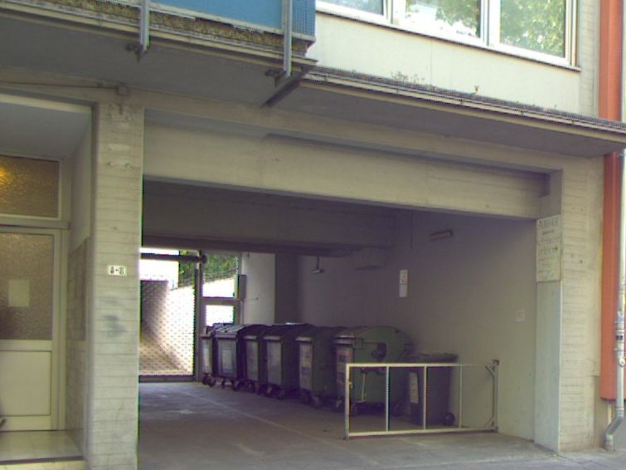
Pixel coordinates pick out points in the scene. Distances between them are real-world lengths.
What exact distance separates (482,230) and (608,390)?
3.08 metres

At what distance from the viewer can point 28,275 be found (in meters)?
10.1

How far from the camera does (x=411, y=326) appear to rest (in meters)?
13.7

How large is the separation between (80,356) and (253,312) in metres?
12.8

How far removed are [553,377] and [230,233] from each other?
6.81 meters

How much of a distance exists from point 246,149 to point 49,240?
108 inches

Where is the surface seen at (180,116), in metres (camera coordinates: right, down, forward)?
(-1.27, -1.11, 8.74)

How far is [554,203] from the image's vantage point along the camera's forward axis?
9.81 m

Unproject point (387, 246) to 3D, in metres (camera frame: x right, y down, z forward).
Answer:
(1.36, 0.18, 14.89)

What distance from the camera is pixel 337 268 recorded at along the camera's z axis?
17.0m

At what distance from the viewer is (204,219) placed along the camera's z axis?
44.6ft

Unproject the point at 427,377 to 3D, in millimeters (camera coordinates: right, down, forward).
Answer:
(1711, 2036, 12094)

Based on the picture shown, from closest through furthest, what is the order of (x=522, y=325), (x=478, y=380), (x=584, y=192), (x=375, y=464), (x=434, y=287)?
1. (x=375, y=464)
2. (x=584, y=192)
3. (x=522, y=325)
4. (x=478, y=380)
5. (x=434, y=287)

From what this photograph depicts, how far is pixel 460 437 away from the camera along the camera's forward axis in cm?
1003

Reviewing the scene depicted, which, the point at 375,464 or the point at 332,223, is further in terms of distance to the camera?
the point at 332,223

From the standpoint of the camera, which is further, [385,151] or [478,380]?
[478,380]

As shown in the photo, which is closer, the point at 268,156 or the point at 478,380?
the point at 268,156

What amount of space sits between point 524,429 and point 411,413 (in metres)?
2.20

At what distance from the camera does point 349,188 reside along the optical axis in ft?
31.0

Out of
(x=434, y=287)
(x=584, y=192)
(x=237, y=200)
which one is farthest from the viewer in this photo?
(x=237, y=200)

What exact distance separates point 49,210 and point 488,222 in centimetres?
563

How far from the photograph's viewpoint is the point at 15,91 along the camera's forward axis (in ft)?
26.6

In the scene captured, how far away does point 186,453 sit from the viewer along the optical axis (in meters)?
8.82
